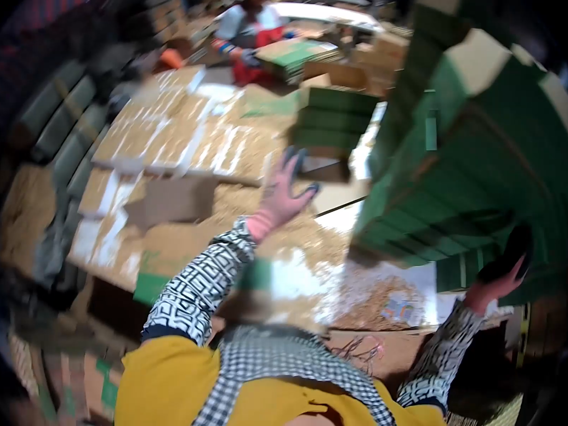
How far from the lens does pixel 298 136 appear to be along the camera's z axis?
776 mm

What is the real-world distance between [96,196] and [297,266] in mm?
928

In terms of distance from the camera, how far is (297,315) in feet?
2.09

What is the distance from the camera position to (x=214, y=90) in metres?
1.06

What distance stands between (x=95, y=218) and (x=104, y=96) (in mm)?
1568

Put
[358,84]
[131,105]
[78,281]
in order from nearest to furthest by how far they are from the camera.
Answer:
[358,84]
[131,105]
[78,281]

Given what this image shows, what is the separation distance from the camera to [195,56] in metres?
2.39

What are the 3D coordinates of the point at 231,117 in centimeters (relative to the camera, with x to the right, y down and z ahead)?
(-24.8, -46.4, 96.2)

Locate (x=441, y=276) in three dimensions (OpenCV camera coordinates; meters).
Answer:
(0.611, 0.236, 0.653)

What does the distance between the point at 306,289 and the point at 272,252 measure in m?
0.16

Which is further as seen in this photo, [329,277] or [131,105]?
[131,105]

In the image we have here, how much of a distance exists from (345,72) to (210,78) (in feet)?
5.06

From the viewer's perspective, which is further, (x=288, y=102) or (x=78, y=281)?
(x=78, y=281)

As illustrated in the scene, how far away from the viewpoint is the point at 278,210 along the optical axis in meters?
0.37

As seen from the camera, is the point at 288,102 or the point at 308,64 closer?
the point at 308,64

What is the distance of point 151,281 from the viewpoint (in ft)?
1.87

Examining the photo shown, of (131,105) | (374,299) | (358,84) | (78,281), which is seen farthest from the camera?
(78,281)

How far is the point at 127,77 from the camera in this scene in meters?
1.71

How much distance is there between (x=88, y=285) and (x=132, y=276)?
1.23 metres

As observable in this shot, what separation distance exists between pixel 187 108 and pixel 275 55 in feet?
1.65

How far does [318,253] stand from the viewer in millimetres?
718

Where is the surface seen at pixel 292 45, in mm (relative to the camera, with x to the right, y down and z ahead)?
(58, -929, 939)

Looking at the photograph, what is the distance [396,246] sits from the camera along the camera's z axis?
22.24 inches
